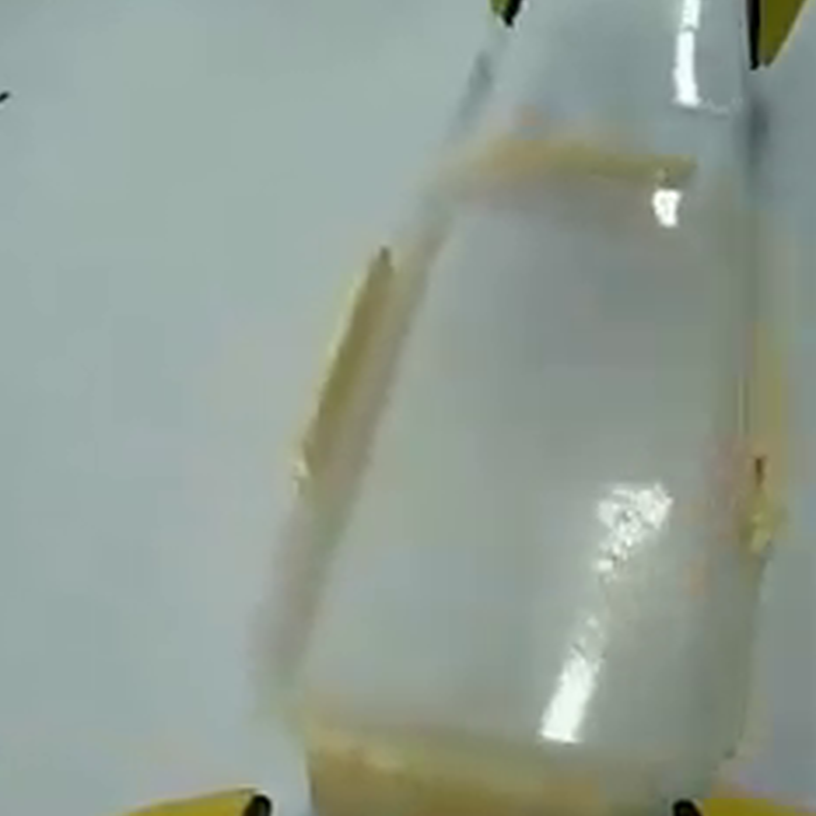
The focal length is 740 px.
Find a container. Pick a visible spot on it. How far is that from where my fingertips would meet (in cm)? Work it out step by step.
Where the fingertips would meet: pixel (463, 744), depth ≈ 12.4 cm
Container: pixel (506, 653), depth ≈ 16.1 cm
Ahead = object depth - fingertip depth = 16.1 - 12.4 = 3.7 cm
Right of the fingertips ≈ 0.9 cm
Down from the fingertips ≈ -0.7 cm
Total distance = sqrt(ahead^2 + right^2 + down^2) = sqrt(3.7^2 + 0.9^2 + (-0.7)^2) = 3.9 cm
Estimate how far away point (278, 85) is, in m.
0.28
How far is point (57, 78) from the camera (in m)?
0.33
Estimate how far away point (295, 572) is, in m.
0.18
